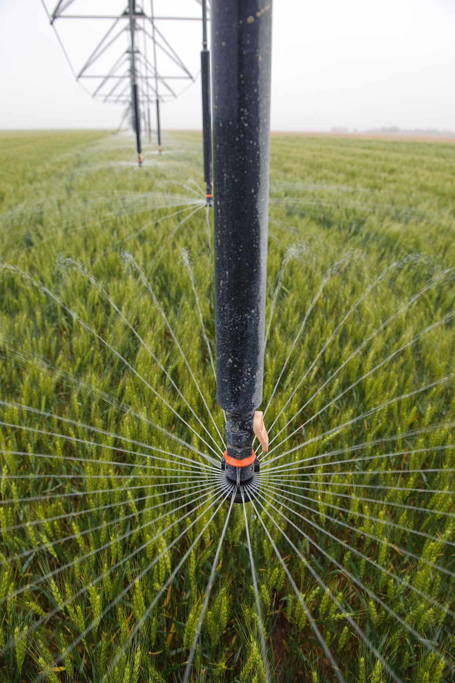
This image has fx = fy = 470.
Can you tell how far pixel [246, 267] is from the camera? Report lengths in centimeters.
59.9 cm

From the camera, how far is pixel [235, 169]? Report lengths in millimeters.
555 mm

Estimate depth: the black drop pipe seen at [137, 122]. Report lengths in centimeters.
372.9 cm

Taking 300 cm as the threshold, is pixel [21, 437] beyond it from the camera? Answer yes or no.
no

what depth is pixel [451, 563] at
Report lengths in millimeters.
948 mm

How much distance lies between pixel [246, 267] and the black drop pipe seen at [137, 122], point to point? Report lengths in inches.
141.9 in

